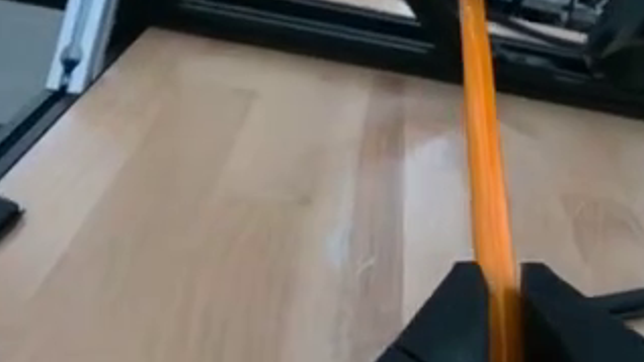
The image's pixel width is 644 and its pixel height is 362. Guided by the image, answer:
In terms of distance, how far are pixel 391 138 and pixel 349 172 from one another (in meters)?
0.052

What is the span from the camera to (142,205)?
31.5 cm

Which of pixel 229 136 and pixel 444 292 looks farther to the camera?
pixel 229 136

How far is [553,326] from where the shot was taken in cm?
7.5

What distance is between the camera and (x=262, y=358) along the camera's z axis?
24.8cm

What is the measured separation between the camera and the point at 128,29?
1.505 ft

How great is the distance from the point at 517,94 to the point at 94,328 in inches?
13.27

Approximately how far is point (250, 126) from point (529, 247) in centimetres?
17.1

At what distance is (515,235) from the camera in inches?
12.92

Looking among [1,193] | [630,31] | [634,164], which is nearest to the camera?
[630,31]

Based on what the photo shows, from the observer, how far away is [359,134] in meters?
0.396

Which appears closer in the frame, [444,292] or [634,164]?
[444,292]

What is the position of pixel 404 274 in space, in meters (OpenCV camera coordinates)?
(0.038, 0.042, 0.295)

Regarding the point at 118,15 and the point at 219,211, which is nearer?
the point at 219,211

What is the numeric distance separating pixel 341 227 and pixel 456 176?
8.7 cm

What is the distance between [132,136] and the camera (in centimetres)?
36.3

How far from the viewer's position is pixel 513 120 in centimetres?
44.1

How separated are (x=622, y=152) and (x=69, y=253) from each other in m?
0.339

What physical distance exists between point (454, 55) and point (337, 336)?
0.273 meters

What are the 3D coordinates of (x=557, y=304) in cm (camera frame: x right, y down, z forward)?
(3.1, 1.6, 8.2)

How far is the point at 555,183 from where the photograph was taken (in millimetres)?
378

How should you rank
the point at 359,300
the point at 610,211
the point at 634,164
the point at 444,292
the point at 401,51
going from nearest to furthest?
the point at 444,292 → the point at 359,300 → the point at 610,211 → the point at 634,164 → the point at 401,51

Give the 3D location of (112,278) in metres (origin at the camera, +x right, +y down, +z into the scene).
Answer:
(-0.081, 0.038, 0.275)
